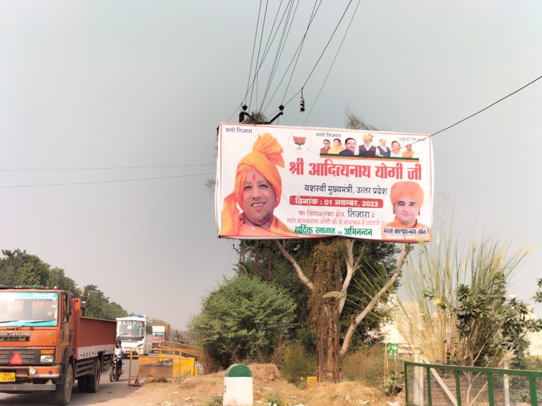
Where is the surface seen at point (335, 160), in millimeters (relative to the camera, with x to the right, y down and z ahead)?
(2878, -1868, 25422)

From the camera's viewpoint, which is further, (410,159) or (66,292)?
(410,159)

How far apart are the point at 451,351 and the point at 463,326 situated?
2.24 feet

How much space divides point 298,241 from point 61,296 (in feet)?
68.1

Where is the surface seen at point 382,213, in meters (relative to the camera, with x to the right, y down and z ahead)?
(4.93, 0.48, 25.33)

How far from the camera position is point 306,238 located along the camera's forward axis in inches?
990

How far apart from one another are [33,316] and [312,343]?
56.0 ft

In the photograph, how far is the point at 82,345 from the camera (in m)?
16.2

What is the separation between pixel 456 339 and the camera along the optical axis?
1270 cm

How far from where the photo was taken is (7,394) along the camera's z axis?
17.7 metres

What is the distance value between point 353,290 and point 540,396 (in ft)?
75.9

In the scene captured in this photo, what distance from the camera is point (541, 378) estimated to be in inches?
318

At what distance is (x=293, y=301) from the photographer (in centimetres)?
2898

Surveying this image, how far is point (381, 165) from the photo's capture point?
25688 mm

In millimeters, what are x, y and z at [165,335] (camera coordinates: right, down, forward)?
(-11259, 14265, 61375)

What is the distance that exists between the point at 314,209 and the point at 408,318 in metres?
12.1

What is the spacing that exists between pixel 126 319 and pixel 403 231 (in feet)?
80.2

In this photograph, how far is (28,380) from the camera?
13438mm

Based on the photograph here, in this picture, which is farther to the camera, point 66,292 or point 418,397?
point 66,292

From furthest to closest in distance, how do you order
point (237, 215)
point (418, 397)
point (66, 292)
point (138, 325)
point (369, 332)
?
point (138, 325) → point (369, 332) → point (237, 215) → point (66, 292) → point (418, 397)

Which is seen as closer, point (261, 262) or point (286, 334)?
point (286, 334)

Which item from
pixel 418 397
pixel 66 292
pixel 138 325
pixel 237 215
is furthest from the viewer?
pixel 138 325

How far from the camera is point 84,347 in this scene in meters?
16.5
